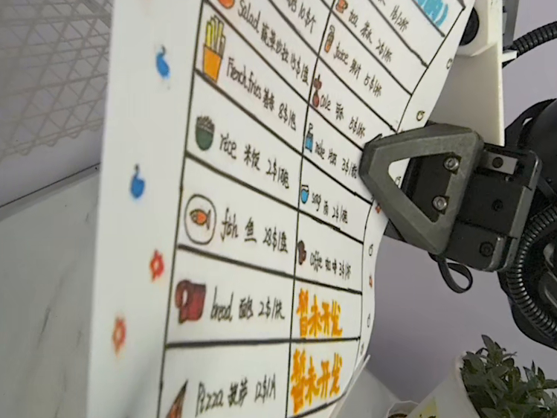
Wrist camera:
- Let me know the depth of pixel (227, 279).
A. 8.3 centimeters
B. 4.6 centimeters
C. 14.8 centimeters
- C
- Estimate the camera's range to pixel (314, 209).
A. 20.4 centimeters
B. 104.0 centimeters
C. 35.1 centimeters
D. 60.4 centimeters
- A
- Can you tell how far pixel (388, 150) is from the camera?
A. 11.2 centimeters
B. 23.4 centimeters
- B
- Verify: pixel (421, 132) has smaller depth from the camera than pixel (237, 175).
A. Yes
B. No
- B
- From the camera's viewpoint, is pixel (193, 300) closer in than pixel (439, 185)?
A. Yes
B. No
- A
- Taking depth into account, what's the distance between pixel (314, 209) and pixel (421, 132)?
A. 5.8 centimeters
B. 20.4 centimeters
C. 8.8 centimeters
D. 13.4 centimeters
- C
